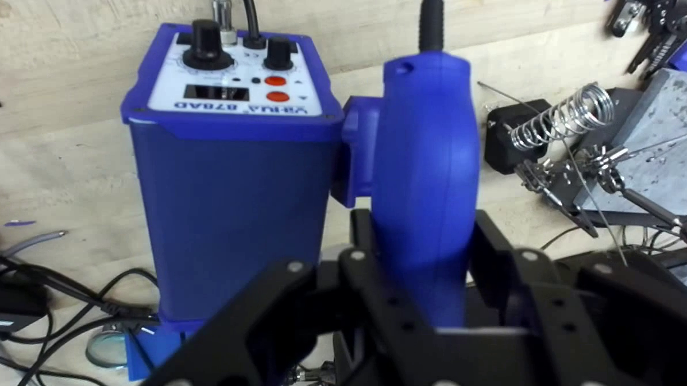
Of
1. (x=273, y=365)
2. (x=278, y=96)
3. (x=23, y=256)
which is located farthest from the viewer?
(x=23, y=256)

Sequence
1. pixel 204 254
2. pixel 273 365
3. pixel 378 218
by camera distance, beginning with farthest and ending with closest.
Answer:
1. pixel 204 254
2. pixel 378 218
3. pixel 273 365

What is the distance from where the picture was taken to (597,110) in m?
0.297

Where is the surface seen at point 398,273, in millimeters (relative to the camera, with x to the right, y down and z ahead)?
(19, 29, 150)

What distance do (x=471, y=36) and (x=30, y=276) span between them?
0.432 meters

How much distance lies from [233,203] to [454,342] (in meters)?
0.149

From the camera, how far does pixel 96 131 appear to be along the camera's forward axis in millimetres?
320

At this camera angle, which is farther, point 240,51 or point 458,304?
point 240,51

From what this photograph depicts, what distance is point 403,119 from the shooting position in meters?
0.148

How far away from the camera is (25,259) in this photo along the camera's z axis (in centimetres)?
37.6

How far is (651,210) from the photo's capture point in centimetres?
41.6

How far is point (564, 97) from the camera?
1.262ft

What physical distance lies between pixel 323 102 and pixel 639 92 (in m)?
0.326

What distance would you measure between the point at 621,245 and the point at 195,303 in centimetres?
53.0

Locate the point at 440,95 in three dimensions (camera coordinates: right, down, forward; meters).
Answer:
(0.034, -0.034, 0.147)

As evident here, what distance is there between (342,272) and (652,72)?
15.59 inches

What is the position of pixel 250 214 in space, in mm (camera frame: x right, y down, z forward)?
(-49, 12, 222)

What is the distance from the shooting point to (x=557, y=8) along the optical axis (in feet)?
1.087

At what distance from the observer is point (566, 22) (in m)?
0.340

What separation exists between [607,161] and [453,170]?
32.9cm

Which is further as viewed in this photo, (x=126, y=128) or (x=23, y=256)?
(x=23, y=256)

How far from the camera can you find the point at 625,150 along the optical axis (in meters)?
0.396

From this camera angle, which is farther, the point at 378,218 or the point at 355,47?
the point at 355,47
